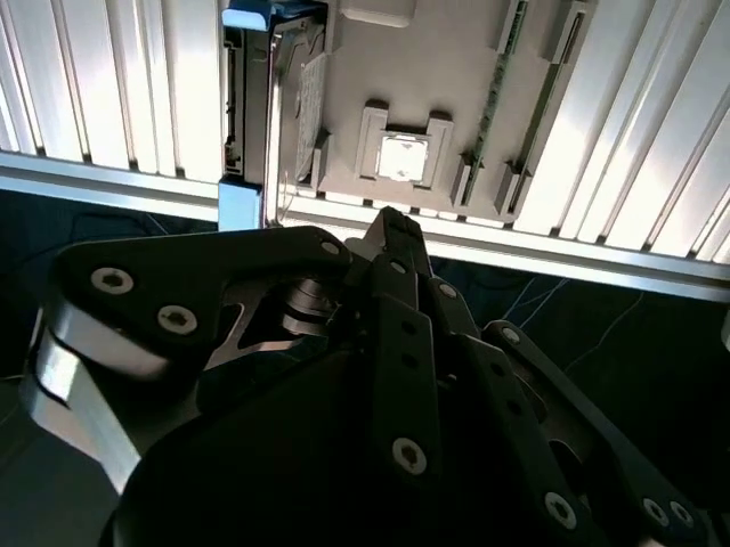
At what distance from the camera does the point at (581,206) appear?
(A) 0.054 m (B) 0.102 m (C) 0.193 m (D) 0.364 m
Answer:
(D)
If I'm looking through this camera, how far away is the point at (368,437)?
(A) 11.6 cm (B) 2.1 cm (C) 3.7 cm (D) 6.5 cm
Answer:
(D)
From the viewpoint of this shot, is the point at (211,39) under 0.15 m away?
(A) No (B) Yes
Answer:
(A)
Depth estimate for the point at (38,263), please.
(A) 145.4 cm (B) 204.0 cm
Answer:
(A)
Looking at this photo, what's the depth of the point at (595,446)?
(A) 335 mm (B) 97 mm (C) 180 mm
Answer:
(B)
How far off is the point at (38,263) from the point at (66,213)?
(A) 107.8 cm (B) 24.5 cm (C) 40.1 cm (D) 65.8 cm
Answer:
(B)
